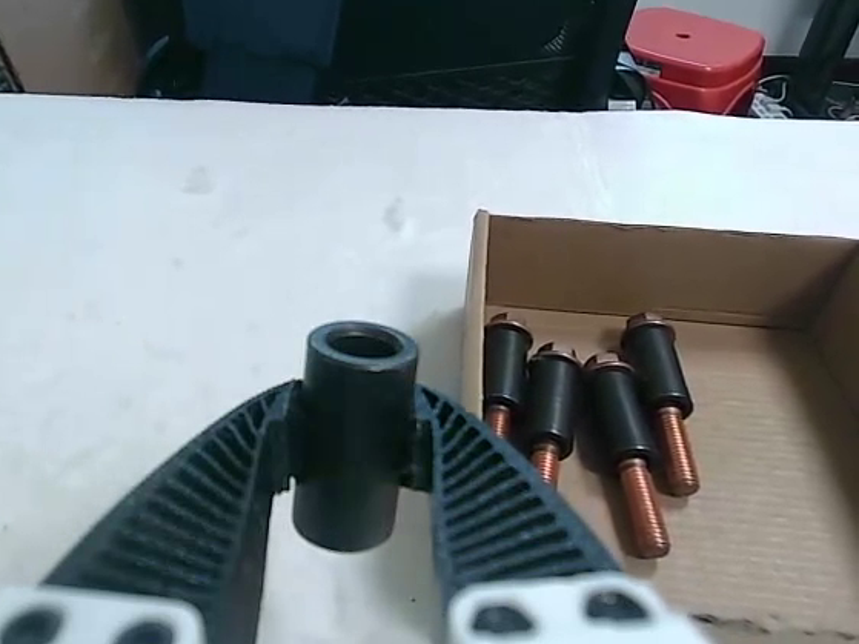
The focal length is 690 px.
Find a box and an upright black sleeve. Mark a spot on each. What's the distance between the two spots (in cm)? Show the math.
Box: pixel (644, 265), depth ≈ 27.7 cm
Upright black sleeve: pixel (355, 380), depth ≈ 12.1 cm
Difference across the image ≈ 11.2 cm
Depth difference = 27.7 - 12.1 = 15.6 cm
Straight-line distance = √(difference across the image² + depth difference²) = √(11.2² + 15.6²) = 19.2 cm
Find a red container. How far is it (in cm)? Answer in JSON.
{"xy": [698, 53], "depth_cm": 124.5}
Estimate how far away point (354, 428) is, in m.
0.124
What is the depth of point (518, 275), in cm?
28.9
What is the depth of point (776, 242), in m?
0.263
